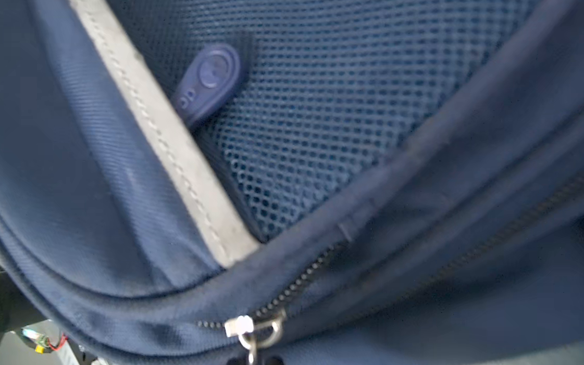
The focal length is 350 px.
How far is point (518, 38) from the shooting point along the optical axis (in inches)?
2.54

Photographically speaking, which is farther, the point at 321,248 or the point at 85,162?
the point at 85,162

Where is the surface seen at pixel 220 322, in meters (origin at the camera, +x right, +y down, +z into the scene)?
(-0.019, 0.034, 0.089)

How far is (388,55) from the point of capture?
2.87 inches

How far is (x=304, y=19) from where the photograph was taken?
82 millimetres

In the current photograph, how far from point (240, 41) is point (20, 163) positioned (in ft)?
0.250

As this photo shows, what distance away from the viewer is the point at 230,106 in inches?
3.37

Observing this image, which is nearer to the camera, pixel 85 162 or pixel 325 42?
pixel 325 42

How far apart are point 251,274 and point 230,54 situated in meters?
0.049

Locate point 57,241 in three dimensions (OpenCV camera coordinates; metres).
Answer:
(-0.067, 0.016, 0.092)

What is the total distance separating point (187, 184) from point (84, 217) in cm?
3.6

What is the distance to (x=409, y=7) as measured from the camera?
7.2cm

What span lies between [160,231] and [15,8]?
0.102 meters

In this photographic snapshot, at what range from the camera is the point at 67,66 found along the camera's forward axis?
10.5 centimetres

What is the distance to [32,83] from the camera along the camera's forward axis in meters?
0.107

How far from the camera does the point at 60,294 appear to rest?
0.317 feet

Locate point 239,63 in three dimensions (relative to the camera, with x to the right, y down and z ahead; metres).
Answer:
(-0.013, -0.027, 0.083)

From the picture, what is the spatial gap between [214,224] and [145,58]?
50 millimetres

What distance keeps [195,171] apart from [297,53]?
3.5 centimetres

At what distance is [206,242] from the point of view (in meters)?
0.082
